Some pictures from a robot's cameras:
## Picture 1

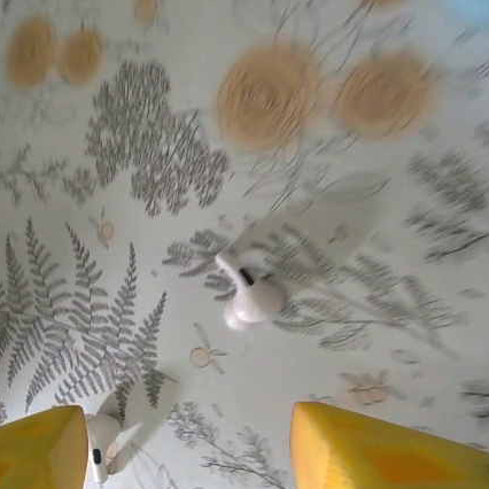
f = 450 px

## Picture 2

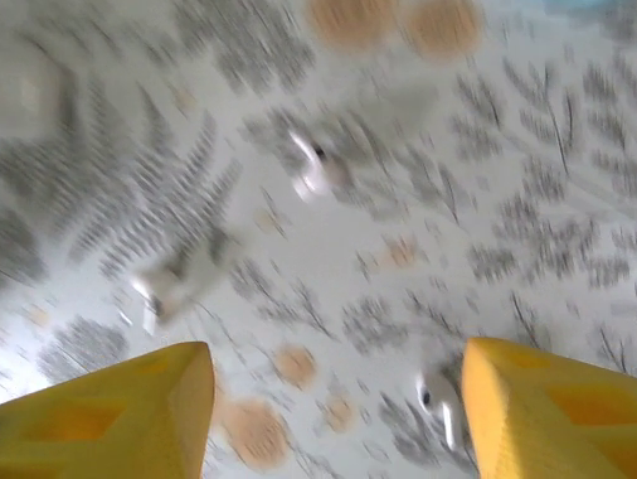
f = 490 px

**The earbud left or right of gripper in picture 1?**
left

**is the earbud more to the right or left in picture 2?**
right

